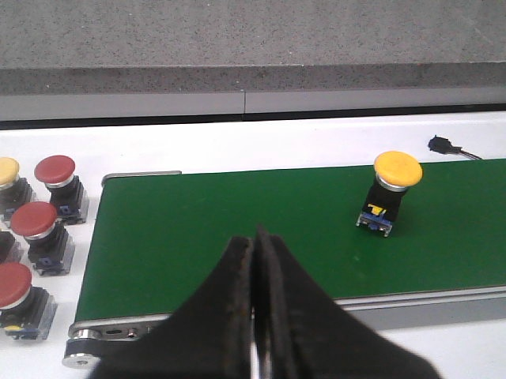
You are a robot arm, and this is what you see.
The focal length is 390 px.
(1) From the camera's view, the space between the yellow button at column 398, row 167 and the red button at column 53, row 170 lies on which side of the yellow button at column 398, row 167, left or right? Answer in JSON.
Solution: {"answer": "left"}
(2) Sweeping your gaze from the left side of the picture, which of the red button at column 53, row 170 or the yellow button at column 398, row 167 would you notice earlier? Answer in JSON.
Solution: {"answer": "the red button"}
